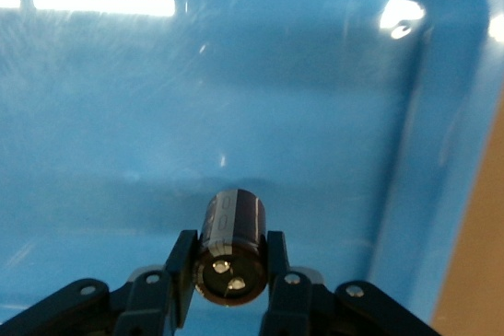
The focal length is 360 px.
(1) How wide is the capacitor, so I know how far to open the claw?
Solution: About 1.0 inches
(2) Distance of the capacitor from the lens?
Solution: About 5.3 inches
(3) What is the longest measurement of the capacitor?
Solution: About 2.0 inches
